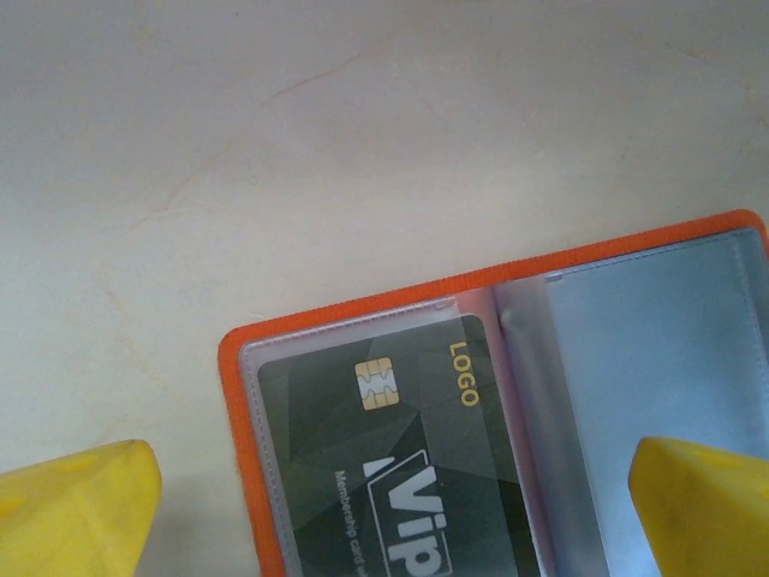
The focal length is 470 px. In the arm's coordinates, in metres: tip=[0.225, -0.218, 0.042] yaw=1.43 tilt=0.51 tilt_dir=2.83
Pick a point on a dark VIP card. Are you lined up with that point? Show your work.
Dark VIP card: pixel (362, 410)
Spot straight below the gripper: (384, 437)
Error right in the picture ≈ -0.005 m
Error up in the picture ≈ 0.006 m
Picture right, in the arm's axes = (cos(yaw), sin(yaw)) = (cos(1.43), sin(1.43)) = (0.140, 0.990)
Picture up, in the arm's axes = (-sin(yaw), cos(yaw)) = (-0.990, 0.140)
Move = error right * picture right + error up * picture up = -0.005 * (0.140, 0.990) + 0.006 * (-0.990, 0.140) = (-0.007, -0.004) m
Target = tip + move = (0.225, -0.218) + (-0.007, -0.004) = (0.218, -0.222) m
Length of the move = sqrt((-0.007)^2 + (-0.004)^2) = 0.008 m
Lined up (within 0.02 m)? 0.008 < 0.02, so yes
